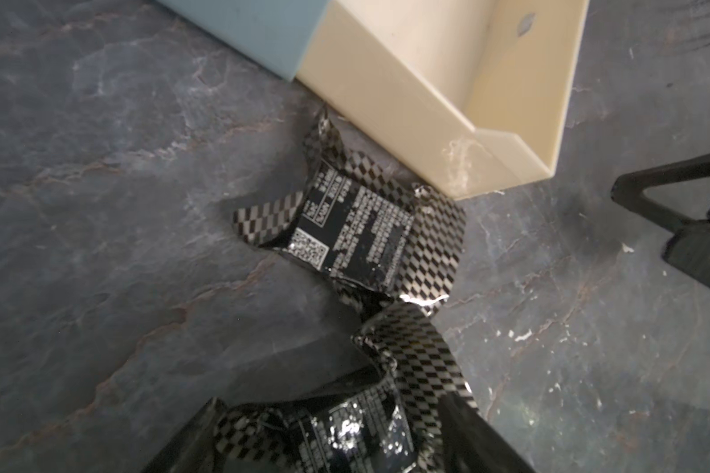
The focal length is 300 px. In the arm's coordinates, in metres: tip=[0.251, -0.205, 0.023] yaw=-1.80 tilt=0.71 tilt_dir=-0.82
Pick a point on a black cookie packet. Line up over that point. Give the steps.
Black cookie packet: pixel (348, 441)
Spot straight below the gripper: (333, 408)
Error right in the image ≈ 0.003 m
Error up in the image ≈ -0.007 m
Image right, in the arm's axes = (cos(yaw), sin(yaw)) = (cos(-1.80), sin(-1.80)) = (-0.227, -0.974)
Image up, in the arm's axes = (-sin(yaw), cos(yaw)) = (0.974, -0.227)
Move = error right × image right + error up × image up = 0.003 × (-0.227, -0.974) + (-0.007) × (0.974, -0.227) = (-0.007, -0.001) m
Goal = tip + move = (0.251, -0.205) + (-0.007, -0.001) = (0.244, -0.206) m
Length of the move = √((-0.007)² + (-0.001)²) = 0.007 m
Lined up already (within 0.02 m)? 0.007 < 0.02, so yes
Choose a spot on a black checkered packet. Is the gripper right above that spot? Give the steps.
Black checkered packet: pixel (352, 237)
Spot straight below the gripper: (333, 408)
Error right in the image ≈ 0.007 m
Error up in the image ≈ 0.052 m
Image right, in the arm's axes = (cos(yaw), sin(yaw)) = (cos(-1.80), sin(-1.80)) = (-0.227, -0.974)
Image up, in the arm's axes = (-sin(yaw), cos(yaw)) = (0.974, -0.227)
Move = error right × image right + error up × image up = 0.007 × (-0.227, -0.974) + 0.052 × (0.974, -0.227) = (0.049, -0.019) m
Goal = tip + move = (0.251, -0.205) + (0.049, -0.019) = (0.300, -0.224) m
Length of the move = √(0.049² + (-0.019)²) = 0.053 m
Lined up (within 0.02 m)? 0.053 ≥ 0.02, so no
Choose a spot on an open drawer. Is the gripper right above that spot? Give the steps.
Open drawer: pixel (381, 103)
Spot straight below the gripper: (333, 408)
Error right in the image ≈ 0.013 m
Error up in the image ≈ 0.093 m
Image right, in the arm's axes = (cos(yaw), sin(yaw)) = (cos(-1.80), sin(-1.80)) = (-0.227, -0.974)
Image up, in the arm's axes = (-sin(yaw), cos(yaw)) = (0.974, -0.227)
Move = error right × image right + error up × image up = 0.013 × (-0.227, -0.974) + 0.093 × (0.974, -0.227) = (0.088, -0.034) m
Goal = tip + move = (0.251, -0.205) + (0.088, -0.034) = (0.339, -0.239) m
Length of the move = √(0.088² + (-0.034)²) = 0.094 m
Lined up (within 0.02 m)? 0.094 ≥ 0.02, so no
